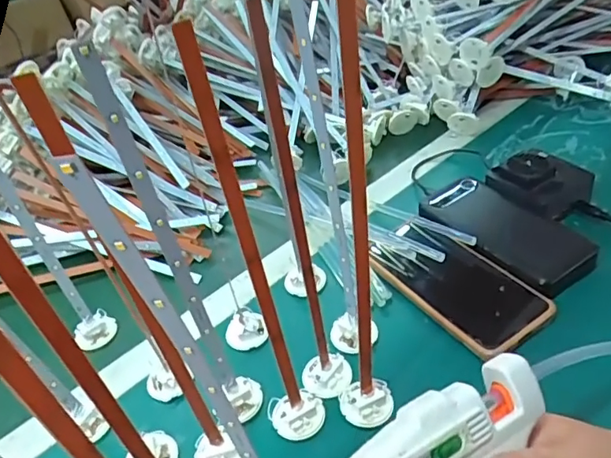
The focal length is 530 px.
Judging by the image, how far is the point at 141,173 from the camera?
0.269 m

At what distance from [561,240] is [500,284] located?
0.244ft

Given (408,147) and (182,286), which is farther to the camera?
(408,147)

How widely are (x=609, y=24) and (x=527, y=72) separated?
13.4 centimetres

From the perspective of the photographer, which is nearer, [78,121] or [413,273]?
[413,273]

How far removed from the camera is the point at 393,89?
722mm

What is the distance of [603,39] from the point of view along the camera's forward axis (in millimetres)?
695

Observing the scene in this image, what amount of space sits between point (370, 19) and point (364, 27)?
0.046 ft

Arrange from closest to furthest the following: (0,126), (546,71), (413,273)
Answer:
(413,273) < (0,126) < (546,71)

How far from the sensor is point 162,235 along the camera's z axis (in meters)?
0.300

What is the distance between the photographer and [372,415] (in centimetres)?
38.3

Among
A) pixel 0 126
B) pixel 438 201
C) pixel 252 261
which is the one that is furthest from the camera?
pixel 0 126

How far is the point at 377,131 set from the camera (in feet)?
2.191

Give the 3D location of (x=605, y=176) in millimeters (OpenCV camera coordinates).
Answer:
(311, -54, 551)

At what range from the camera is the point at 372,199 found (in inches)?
23.14

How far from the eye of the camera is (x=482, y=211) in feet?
1.637

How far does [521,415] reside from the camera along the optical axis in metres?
0.269

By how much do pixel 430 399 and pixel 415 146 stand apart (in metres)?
0.468

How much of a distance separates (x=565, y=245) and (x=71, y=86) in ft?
1.924

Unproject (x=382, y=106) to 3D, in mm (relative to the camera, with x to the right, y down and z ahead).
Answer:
(100, -158, 687)

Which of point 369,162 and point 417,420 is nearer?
point 417,420

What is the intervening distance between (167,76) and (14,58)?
92.2 centimetres

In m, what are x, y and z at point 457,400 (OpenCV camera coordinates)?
(0.075, 0.084, 0.261)
